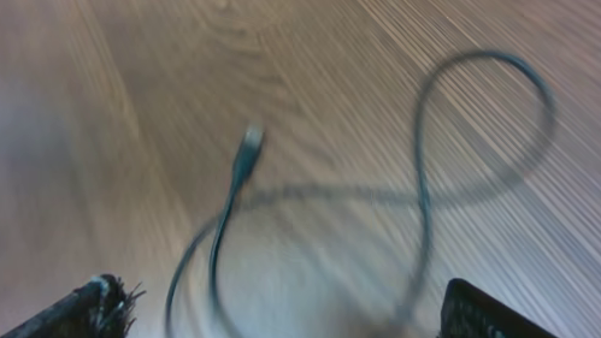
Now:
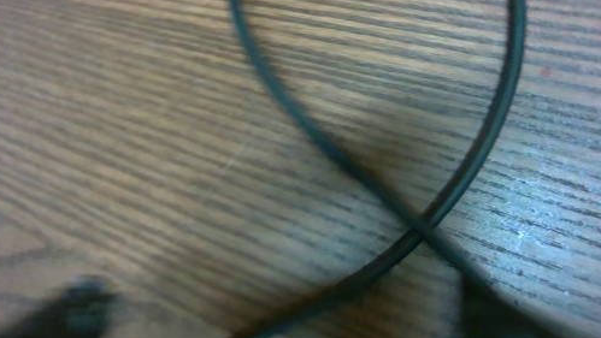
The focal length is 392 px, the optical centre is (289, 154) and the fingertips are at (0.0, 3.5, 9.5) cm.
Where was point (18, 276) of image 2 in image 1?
[278, 111]
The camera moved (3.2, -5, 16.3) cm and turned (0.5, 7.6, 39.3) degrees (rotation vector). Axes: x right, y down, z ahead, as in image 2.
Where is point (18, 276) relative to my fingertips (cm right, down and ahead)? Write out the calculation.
Match in image 1: (278, 111)
Lens distortion: small
Corrected for the turn = (278, 111) rotated by (-0.5, -7.6, -39.3) degrees = (205, 148)
Disparity in x = 205 - 18 = 187 px
Pixels from centre = 205 - 289 = -84 px
Depth = (focal length * move right - pixels from centre * move ahead) / disparity = (392 * 3.2 - (-84) * 16.3) / 187 = (1254.4 - (-1369.2)) / 187 = 2623.6 / 187 = 14.0 cm
Right of the camera = (x - centre x) * depth / focal length = (18 - 289) * 14.0 / 392 = -9.7 cm
Down from the camera = (y - centre y) * depth / focal length = (276 - 154) * 14.0 / 392 = 4.4 cm
From the fingertips = (right, down, depth) - fingertips = (-9.7, 4.4, 14.0) - (0.0, 3.5, 9.5) = (-9.7, 0.9, 4.5) cm
Between the fingers? no
